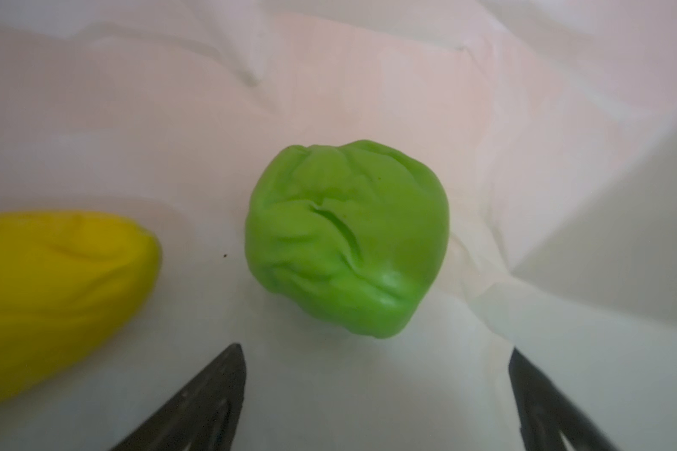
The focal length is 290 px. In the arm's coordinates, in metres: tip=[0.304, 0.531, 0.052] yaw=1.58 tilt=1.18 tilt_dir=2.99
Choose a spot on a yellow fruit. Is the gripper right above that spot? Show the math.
Yellow fruit: pixel (61, 273)
Going straight down, the gripper lands at: (342, 376)
Error right in the image ≈ -0.102 m
Error up in the image ≈ 0.021 m
Image right, in the arm's axes = (cos(yaw), sin(yaw)) = (cos(1.58), sin(1.58)) = (-0.009, 1.000)
Image up, in the arm's axes = (-sin(yaw), cos(yaw)) = (-1.000, -0.009)
Move = error right × image right + error up × image up = -0.102 × (-0.009, 1.000) + 0.021 × (-1.000, -0.009) = (-0.020, -0.102) m
New position = tip + move = (0.304, 0.531) + (-0.020, -0.102) = (0.284, 0.429) m
Length of the move = √((-0.020)² + (-0.102)²) = 0.104 m
Lined up (within 0.02 m)? 0.104 ≥ 0.02, so no
